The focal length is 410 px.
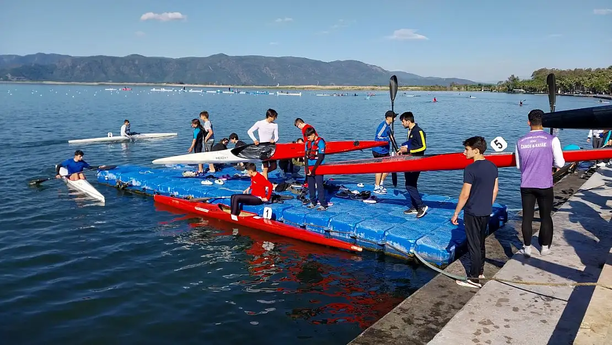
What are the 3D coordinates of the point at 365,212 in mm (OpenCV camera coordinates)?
(1747, 1159, 12070)

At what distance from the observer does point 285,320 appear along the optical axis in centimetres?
812

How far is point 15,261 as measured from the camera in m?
11.0

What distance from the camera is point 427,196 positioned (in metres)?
13.6

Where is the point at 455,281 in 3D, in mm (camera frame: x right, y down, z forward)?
(2688, 1968, 7449)

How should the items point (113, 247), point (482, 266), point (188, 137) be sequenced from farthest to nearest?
1. point (188, 137)
2. point (113, 247)
3. point (482, 266)

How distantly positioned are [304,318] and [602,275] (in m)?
5.04

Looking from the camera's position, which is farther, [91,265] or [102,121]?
[102,121]

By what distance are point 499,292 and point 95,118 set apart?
57060mm

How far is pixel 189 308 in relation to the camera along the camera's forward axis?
8.74m

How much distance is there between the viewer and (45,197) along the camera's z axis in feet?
55.9

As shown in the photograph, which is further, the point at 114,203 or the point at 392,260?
the point at 114,203

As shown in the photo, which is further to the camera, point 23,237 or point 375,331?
point 23,237

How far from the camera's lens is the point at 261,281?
9867 mm

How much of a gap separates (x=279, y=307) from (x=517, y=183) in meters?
16.3

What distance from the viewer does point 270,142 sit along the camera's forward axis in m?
14.8

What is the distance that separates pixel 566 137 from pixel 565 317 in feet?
123

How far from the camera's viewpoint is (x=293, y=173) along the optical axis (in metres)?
17.2

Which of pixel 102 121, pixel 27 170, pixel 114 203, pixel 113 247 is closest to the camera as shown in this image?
pixel 113 247

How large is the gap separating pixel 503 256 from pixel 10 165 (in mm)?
25033

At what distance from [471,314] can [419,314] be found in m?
0.77

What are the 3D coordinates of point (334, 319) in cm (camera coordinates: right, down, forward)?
(57, 287, 809)

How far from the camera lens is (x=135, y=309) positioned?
8758mm
